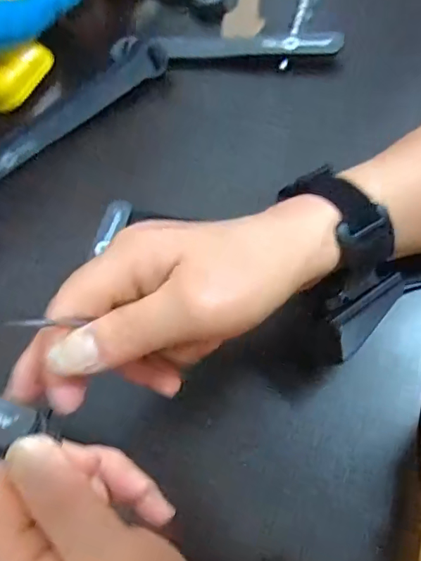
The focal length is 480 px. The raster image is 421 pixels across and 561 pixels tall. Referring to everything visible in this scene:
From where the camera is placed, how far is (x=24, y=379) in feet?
0.742

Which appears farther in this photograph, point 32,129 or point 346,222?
point 32,129

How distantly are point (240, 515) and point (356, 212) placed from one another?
0.648 ft

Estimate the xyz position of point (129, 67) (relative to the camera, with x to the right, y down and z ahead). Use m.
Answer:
(-0.071, -0.187, 0.442)

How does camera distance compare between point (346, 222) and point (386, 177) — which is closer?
point (346, 222)

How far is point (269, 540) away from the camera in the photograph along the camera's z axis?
0.289 m

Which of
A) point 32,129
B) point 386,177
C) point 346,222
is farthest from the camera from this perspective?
point 32,129

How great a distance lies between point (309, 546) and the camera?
0.287 meters

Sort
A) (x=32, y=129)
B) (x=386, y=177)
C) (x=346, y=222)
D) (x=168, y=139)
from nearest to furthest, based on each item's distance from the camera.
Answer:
(x=346, y=222) < (x=386, y=177) < (x=32, y=129) < (x=168, y=139)

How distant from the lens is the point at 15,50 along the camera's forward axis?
412 millimetres

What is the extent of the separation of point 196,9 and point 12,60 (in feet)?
0.547

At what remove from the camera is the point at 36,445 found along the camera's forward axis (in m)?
0.187

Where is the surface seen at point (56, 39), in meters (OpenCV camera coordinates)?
(-0.137, -0.215, 0.452)

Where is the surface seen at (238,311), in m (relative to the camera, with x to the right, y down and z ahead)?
(0.012, 0.014, 0.211)

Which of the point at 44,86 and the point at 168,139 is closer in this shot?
the point at 44,86

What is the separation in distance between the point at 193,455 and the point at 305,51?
33.5cm

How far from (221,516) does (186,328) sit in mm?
158

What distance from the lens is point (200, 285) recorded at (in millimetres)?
201

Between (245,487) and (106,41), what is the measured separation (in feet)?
1.305

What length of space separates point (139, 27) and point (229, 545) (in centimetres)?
42.6

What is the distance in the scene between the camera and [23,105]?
44.9 centimetres

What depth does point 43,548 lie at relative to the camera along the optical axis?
181mm

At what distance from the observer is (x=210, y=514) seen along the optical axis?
294mm
